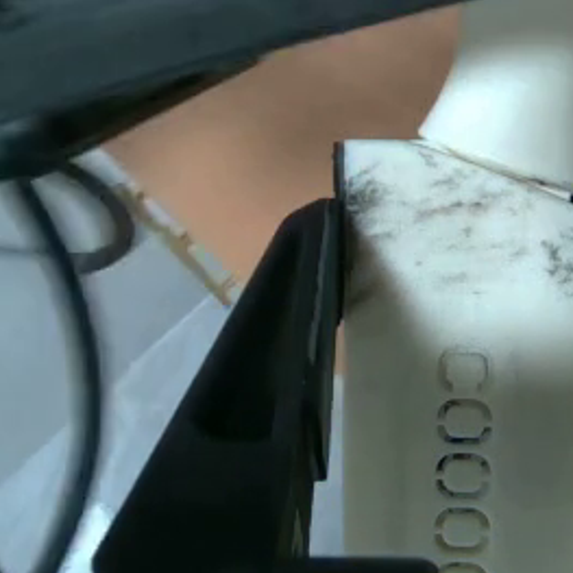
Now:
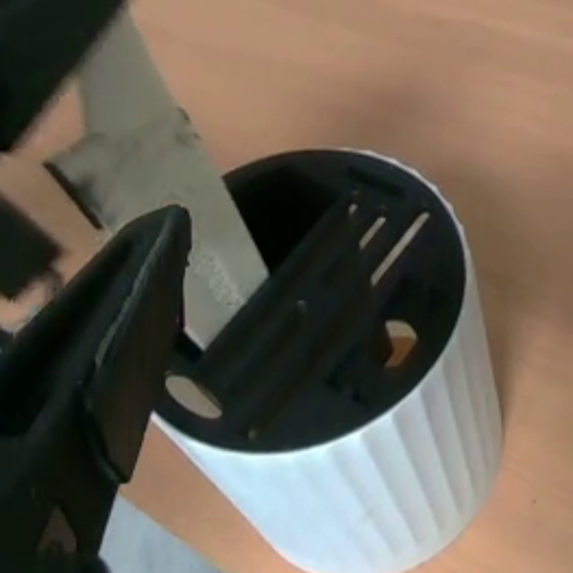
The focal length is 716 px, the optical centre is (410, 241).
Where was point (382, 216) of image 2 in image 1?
out of view
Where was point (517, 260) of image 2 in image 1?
out of view
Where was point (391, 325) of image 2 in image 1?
out of view
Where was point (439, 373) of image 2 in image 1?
out of view
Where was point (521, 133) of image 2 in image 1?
out of view
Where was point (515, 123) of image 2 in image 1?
out of view
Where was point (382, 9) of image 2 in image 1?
out of view
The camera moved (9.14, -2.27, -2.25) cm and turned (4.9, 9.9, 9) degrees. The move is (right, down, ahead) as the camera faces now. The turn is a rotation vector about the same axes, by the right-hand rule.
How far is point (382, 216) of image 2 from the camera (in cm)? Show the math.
Match in image 1: out of view, so can't triangulate
Estimated depth ≈ 31.6 cm
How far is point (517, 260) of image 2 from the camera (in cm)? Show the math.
Match in image 1: out of view, so can't triangulate
Estimated depth ≈ 53.0 cm
